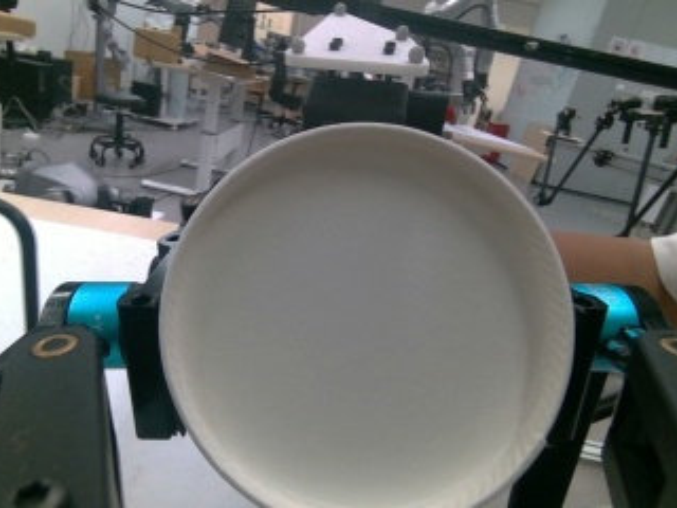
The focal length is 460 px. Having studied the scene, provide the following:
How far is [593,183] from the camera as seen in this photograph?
3715 millimetres

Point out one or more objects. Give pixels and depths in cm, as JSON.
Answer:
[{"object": "cup", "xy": [358, 307], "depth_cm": 7.6}]

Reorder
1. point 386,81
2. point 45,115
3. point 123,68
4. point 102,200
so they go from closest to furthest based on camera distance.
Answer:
point 386,81 < point 102,200 < point 45,115 < point 123,68

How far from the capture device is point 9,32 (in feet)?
6.69

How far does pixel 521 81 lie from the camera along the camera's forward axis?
12.552 feet

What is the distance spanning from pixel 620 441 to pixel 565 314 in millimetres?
20

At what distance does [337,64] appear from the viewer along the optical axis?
172mm

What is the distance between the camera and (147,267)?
1.437 ft

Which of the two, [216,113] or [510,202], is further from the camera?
[216,113]

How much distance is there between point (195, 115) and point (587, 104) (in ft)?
11.73

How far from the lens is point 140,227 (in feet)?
1.80

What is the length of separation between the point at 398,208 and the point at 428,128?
12.2cm

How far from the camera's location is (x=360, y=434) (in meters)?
0.07

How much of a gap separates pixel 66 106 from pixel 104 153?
1064 millimetres

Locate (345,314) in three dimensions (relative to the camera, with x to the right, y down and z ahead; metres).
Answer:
(0.001, 0.010, 0.076)

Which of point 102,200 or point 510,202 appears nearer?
point 510,202

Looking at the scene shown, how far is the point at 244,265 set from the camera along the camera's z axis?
0.250ft

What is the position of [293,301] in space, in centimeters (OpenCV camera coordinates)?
(-0.8, 0.8, 7.6)
